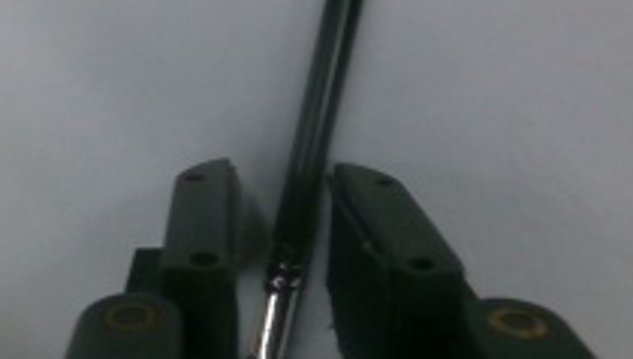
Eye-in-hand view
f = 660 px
Of the brush handle at pixel column 327, row 73 and point column 522, row 321, the one nearer the lens is point column 522, row 321.
The depth at point column 318, row 25 is 0.11 m.
Seen from the camera, point column 378, row 248 lies at a depth of 0.08 m.
Along the camera's viewing axis, point column 522, row 254 is 0.11 m out.
A straight line from the brush handle at pixel column 327, row 73 to point column 577, row 185 would be 0.04 m long.
The segment joining point column 378, row 248 and point column 616, row 291 has a length of 0.06 m.
From where the picture was taken, point column 616, row 291 is about 0.11 m away.
Point column 79, row 143 lies at roughly 0.11 m from the camera.
